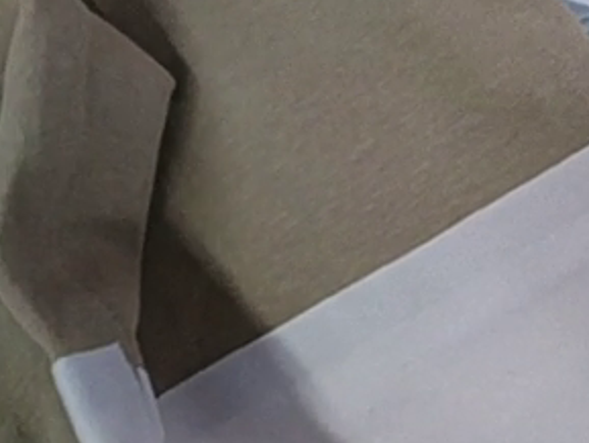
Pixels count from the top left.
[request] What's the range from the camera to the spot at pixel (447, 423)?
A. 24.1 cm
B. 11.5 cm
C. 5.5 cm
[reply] B. 11.5 cm
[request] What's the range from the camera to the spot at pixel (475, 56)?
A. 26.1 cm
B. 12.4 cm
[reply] B. 12.4 cm
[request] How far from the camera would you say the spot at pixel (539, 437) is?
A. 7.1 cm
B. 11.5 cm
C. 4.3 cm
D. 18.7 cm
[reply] B. 11.5 cm
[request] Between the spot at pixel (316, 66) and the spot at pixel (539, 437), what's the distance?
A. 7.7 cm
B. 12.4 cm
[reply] A. 7.7 cm
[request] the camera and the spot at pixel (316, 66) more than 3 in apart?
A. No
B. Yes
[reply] B. Yes
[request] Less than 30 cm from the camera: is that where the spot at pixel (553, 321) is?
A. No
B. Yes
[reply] B. Yes
